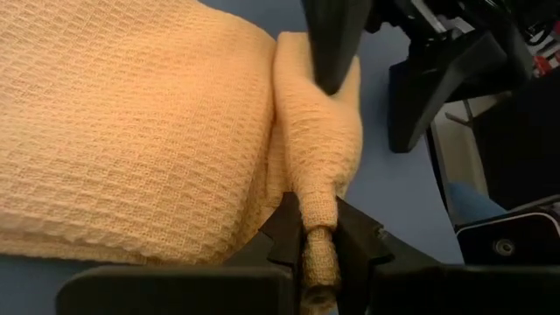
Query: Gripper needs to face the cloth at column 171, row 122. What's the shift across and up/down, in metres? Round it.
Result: 0.05 metres left, 0.04 metres up
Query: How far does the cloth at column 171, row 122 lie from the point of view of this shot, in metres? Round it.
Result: 0.09 metres
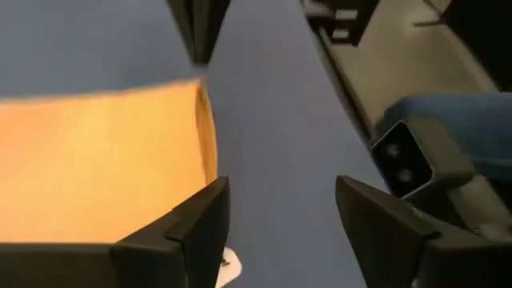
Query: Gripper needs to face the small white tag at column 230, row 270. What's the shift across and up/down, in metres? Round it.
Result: 0.03 metres left, 0.06 metres down
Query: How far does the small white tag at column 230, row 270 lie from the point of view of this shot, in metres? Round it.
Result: 0.15 metres
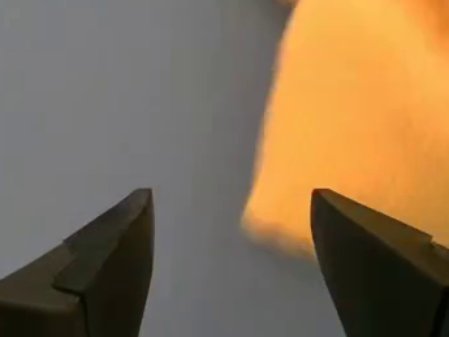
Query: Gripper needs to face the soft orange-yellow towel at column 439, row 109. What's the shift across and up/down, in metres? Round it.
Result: 0.07 metres right, 0.02 metres up
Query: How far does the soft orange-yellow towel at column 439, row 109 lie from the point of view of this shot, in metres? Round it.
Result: 0.13 metres
